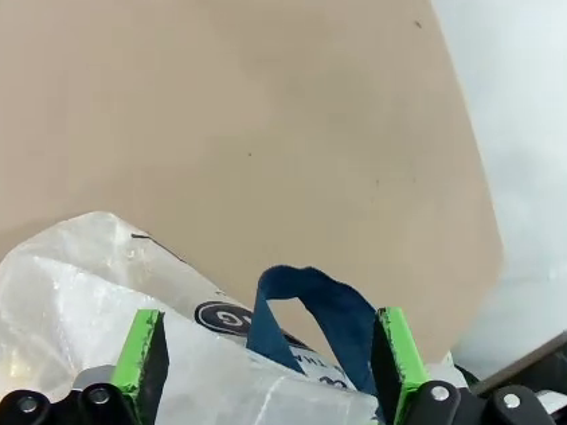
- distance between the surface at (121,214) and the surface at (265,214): 0.145m
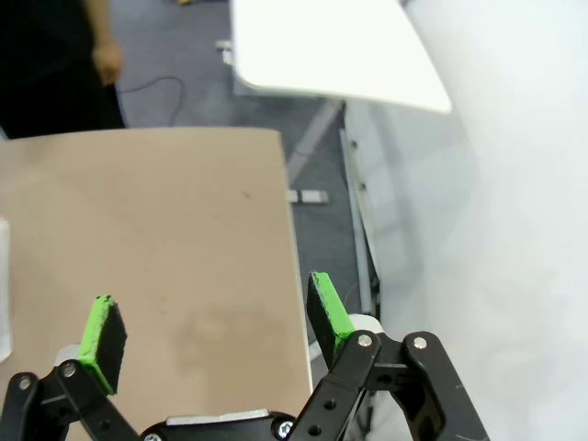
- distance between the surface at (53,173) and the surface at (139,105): 1.317m
